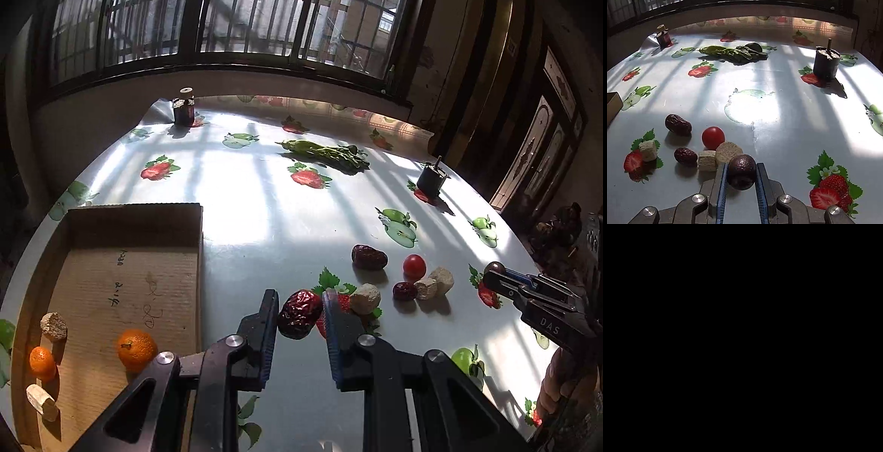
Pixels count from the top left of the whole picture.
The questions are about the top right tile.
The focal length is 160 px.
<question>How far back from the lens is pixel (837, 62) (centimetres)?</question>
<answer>30.5 cm.</answer>
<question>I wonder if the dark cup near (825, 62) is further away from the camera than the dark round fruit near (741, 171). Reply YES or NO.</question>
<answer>YES.</answer>
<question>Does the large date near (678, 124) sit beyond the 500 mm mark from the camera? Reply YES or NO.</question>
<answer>NO.</answer>
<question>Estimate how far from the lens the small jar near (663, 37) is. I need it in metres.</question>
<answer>0.576 m.</answer>
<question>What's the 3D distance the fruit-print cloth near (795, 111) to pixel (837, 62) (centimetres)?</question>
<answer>17.1 cm.</answer>
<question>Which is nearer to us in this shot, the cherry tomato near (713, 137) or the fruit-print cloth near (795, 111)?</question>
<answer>The cherry tomato.</answer>
